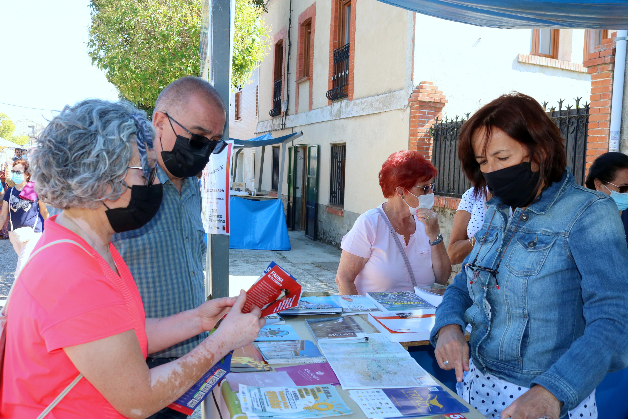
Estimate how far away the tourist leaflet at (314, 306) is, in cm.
256.2
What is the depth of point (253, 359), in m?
1.87
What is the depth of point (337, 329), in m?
2.21
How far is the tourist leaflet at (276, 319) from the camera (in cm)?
239.1
